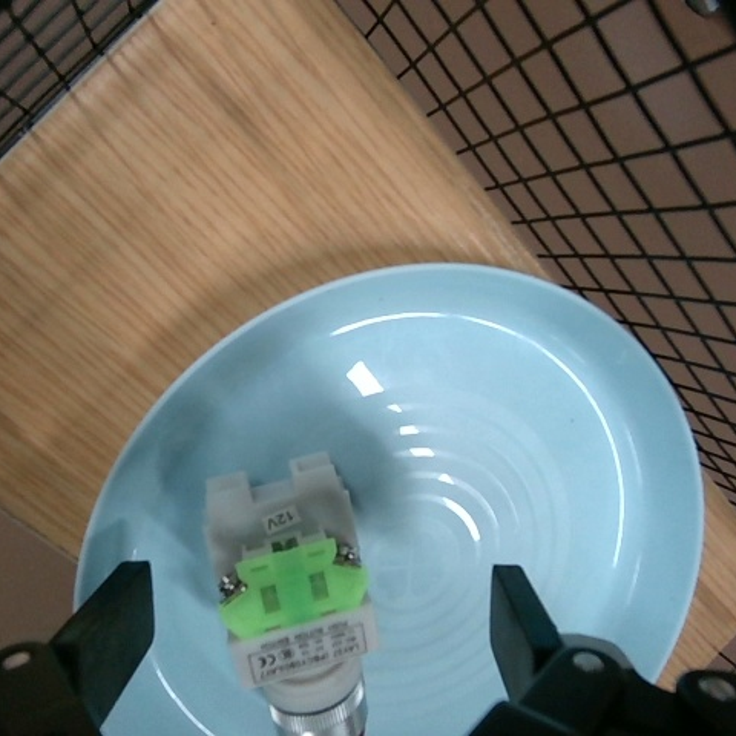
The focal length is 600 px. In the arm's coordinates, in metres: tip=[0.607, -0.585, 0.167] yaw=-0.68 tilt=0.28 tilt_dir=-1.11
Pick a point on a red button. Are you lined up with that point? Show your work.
Red button: pixel (290, 600)
Spot straight below the gripper: (321, 599)
Gap right in the image ≈ -0.010 m
Gap up in the image ≈ 0.011 m
Image right, in the arm's axes = (cos(yaw), sin(yaw)) = (cos(-0.68), sin(-0.68)) = (0.778, -0.629)
Image up, in the arm's axes = (-sin(yaw), cos(yaw)) = (0.629, 0.778)
Move = gap right × image right + gap up × image up = -0.010 × (0.778, -0.629) + 0.011 × (0.629, 0.778) = (-0.001, 0.015) m
Target = tip + move = (0.607, -0.585) + (-0.001, 0.015) = (0.606, -0.570) m
Distance to move = √((-0.001)² + 0.015²) = 0.015 m
Lined up (within 0.02 m)? 0.015 < 0.02, so yes
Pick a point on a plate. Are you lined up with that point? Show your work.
Plate: pixel (555, 459)
Spot straight below the gripper: (321, 599)
Gap right in the image ≈ 0.078 m
Gap up in the image ≈ 0.029 m
Image right, in the arm's axes = (cos(yaw), sin(yaw)) = (cos(-0.68), sin(-0.68)) = (0.778, -0.629)
Image up, in the arm's axes = (-sin(yaw), cos(yaw)) = (0.629, 0.778)
Move = gap right × image right + gap up × image up = 0.078 × (0.778, -0.629) + 0.029 × (0.629, 0.778) = (0.079, -0.026) m
Target = tip + move = (0.607, -0.585) + (0.079, -0.026) = (0.686, -0.611) m
Distance to move = √(0.079² + (-0.026)²) = 0.083 m
Lined up (within 0.02 m)? 0.083 ≥ 0.02, so no
